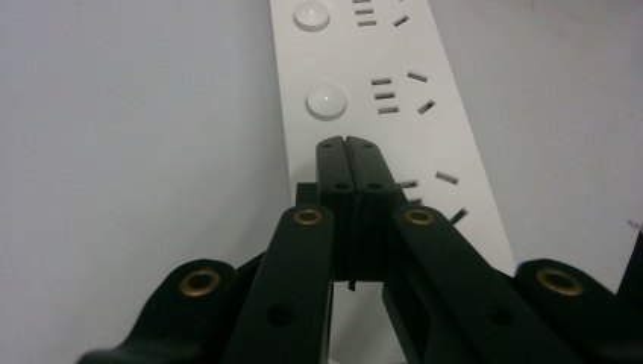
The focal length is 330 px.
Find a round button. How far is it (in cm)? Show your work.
Location: (327, 99)
Edges: (306, 101), (346, 101)
Size in pixels = 346 - 306 = 40 px
True size ≈ 1.4 cm
Distance = focal length · true size / size in pixels = 330 · 1.4 / 40 = 11.5 cm
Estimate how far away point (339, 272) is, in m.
0.087
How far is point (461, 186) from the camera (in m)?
0.110
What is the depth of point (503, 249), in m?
0.097
